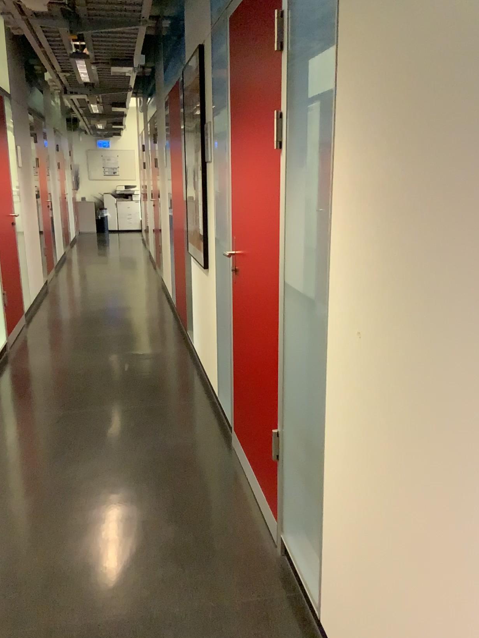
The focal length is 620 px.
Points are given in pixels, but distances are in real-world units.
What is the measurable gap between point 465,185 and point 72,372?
4.09m

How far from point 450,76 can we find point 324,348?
0.87 meters

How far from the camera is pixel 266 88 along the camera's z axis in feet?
7.80

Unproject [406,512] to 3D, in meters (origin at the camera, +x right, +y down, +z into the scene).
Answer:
(0.34, 0.39, 1.26)

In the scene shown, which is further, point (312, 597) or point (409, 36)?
point (312, 597)

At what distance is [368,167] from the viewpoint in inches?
54.5

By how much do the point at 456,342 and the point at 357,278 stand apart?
474mm

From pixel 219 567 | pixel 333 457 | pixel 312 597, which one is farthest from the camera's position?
pixel 219 567

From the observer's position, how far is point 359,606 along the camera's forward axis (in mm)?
1544

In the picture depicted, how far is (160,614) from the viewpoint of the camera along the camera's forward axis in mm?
2057

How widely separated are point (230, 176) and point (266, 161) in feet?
1.21

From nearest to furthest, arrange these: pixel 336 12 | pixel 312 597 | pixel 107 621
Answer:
pixel 336 12 → pixel 312 597 → pixel 107 621

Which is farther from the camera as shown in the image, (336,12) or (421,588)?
(336,12)

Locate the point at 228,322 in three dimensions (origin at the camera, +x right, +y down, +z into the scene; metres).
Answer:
(-0.06, 0.02, 3.14)

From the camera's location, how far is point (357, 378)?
1521 mm

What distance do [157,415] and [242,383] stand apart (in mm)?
1000

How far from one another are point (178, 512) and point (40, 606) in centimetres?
73

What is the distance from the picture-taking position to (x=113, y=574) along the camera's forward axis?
7.44 ft

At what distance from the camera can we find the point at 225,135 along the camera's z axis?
9.80 feet

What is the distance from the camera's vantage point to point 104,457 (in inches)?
127

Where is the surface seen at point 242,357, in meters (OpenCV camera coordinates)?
(0.01, 0.18, 2.94)

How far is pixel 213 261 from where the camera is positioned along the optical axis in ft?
11.8

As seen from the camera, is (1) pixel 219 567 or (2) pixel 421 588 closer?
(2) pixel 421 588
